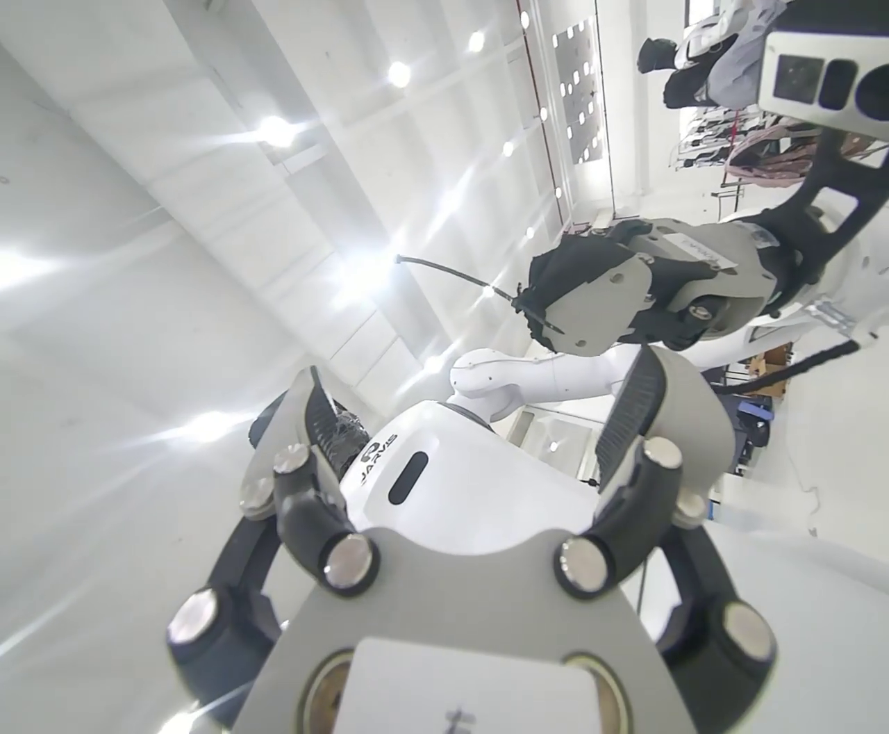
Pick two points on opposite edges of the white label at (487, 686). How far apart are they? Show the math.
Actual size ≈ 3.7 cm
Edge pixels: (346, 686), (595, 686)
Size in pixels = 595 - 346 = 249 px
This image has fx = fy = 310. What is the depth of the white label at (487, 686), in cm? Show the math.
Depth = focal length × actual size / size in pixels = 310 × 3.7 / 249 = 4.6 cm
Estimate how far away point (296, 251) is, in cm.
436.7
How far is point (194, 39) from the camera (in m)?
3.429
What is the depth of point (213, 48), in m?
3.544
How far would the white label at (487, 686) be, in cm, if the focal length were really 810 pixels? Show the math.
Depth = focal length × actual size / size in pixels = 810 × 3.7 / 249 = 12.0 cm
